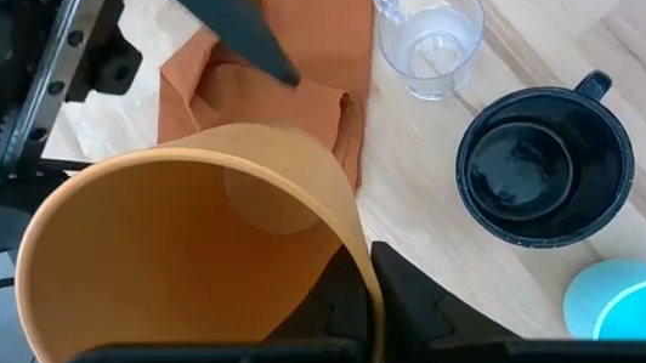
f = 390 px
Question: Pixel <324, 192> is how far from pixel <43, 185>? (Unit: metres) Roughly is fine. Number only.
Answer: 0.13

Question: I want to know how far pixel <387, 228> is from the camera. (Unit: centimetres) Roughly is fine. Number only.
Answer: 36

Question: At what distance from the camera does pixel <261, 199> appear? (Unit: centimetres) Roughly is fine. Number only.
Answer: 18

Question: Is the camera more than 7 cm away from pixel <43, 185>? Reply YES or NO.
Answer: YES

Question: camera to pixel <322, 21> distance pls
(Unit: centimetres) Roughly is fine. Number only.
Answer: 38

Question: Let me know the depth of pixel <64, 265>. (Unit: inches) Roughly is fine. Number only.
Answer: 4

